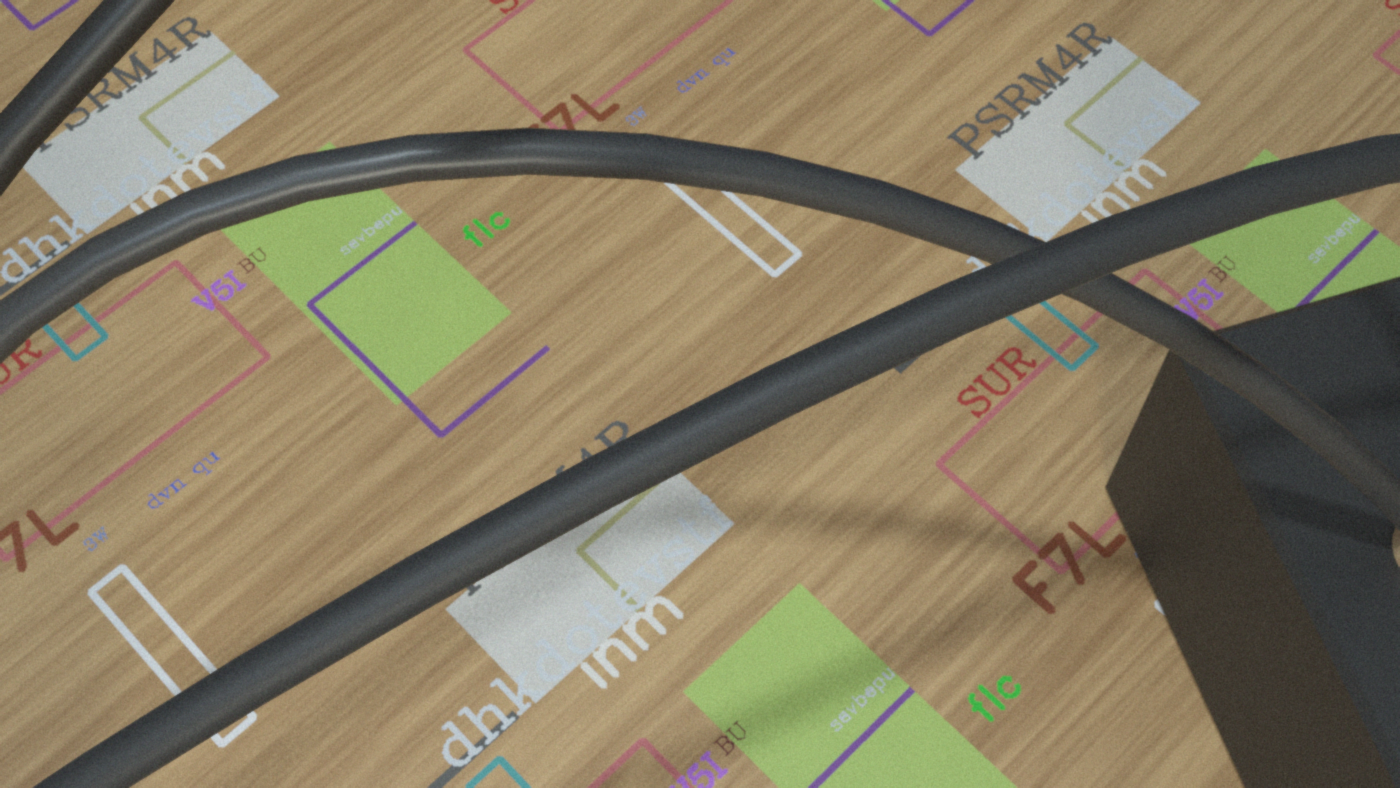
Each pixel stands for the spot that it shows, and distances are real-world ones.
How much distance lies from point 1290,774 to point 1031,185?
175 mm

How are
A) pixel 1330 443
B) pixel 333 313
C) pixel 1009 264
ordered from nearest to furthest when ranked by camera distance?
pixel 1009 264, pixel 1330 443, pixel 333 313

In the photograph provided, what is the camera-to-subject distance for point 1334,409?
358 millimetres

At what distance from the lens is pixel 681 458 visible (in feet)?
0.67

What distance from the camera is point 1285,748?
0.37 m

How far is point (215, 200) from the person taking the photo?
0.766 ft

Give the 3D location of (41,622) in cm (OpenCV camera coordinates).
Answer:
(-15.7, 5.4, 42.1)

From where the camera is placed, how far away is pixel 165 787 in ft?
1.32

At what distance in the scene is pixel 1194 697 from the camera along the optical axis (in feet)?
1.34

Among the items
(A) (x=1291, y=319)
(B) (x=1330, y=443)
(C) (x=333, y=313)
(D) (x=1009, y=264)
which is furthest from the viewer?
(C) (x=333, y=313)

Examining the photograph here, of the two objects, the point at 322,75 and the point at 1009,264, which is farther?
the point at 322,75

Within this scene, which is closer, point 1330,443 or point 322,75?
point 1330,443

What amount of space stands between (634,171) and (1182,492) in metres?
0.19

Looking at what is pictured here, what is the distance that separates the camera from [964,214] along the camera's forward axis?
0.837ft

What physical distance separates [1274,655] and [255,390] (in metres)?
0.25

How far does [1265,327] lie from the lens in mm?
367

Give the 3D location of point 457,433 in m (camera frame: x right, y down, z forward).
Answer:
(-0.061, 0.010, 0.443)

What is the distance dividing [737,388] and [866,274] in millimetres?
262

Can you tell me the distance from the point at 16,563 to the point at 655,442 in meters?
0.28

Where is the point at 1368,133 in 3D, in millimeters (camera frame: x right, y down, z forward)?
(182, -71, 482)

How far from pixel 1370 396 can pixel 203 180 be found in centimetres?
30.1

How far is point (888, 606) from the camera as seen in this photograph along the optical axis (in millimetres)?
420
